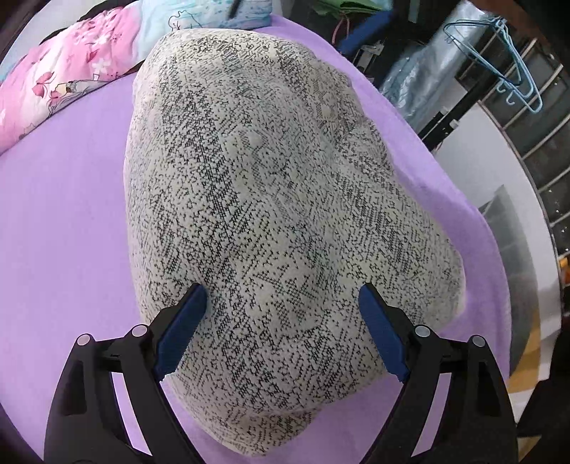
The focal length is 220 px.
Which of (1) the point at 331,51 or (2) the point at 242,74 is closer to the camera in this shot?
(2) the point at 242,74

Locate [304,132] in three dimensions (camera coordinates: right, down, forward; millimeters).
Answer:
(18, -83, 167)

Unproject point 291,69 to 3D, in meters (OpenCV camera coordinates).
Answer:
(0.009, -0.156, 0.167)

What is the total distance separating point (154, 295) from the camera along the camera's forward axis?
0.361 feet

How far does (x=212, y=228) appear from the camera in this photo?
0.118 meters

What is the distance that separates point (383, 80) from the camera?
578 millimetres

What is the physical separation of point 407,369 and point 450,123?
593mm

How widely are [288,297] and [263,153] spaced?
0.092 meters

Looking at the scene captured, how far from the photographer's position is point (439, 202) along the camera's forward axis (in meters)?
0.252

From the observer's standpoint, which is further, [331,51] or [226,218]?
[331,51]

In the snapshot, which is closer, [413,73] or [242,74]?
[242,74]

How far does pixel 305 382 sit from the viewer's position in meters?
0.111

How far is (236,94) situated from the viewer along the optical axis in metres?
0.136

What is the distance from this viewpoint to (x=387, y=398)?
182 millimetres

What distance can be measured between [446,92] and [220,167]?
806 millimetres

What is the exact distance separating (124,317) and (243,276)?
0.161 metres

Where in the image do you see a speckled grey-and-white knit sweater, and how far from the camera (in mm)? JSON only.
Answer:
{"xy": [270, 178], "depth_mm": 139}

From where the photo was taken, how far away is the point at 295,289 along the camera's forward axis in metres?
0.124

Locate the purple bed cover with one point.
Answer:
(64,213)
